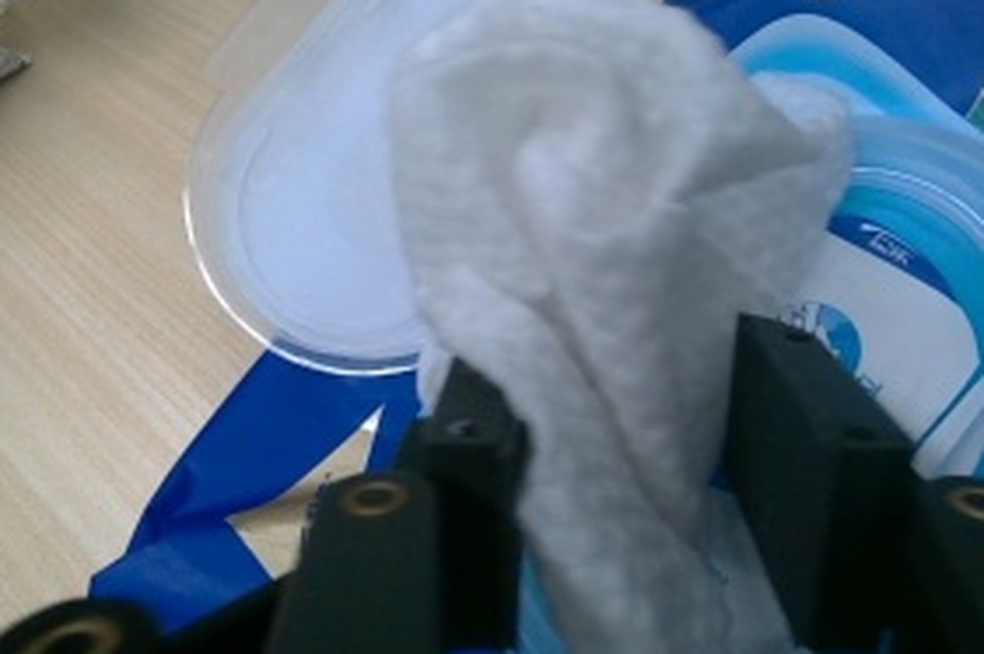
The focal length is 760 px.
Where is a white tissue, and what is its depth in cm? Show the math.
Pixel: (614, 194)
Opposite edges: (535, 560), (645, 0)
Apparent span = √((645 - 535)² + (560 - 0)²) = 571 px
Physical span ≈ 6.7 cm
Depth = focal length × physical span / apparent span = 760 × 6.7 / 571 = 8.9 cm
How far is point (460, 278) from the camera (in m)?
0.095
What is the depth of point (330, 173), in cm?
13.5
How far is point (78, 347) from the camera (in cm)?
18.3
